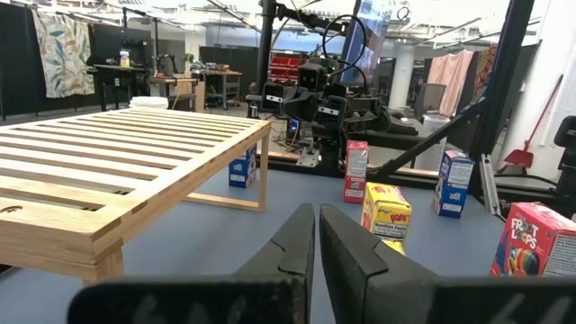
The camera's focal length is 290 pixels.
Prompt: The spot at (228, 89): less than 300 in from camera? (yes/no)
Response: Yes.

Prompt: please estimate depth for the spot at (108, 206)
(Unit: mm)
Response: 165 mm.

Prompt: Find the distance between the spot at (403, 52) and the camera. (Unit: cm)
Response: 471.7 cm.

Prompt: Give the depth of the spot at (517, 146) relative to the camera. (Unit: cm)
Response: 359.6 cm.

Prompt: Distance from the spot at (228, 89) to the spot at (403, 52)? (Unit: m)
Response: 3.082 m.

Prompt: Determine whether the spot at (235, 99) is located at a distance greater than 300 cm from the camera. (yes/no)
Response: Yes.

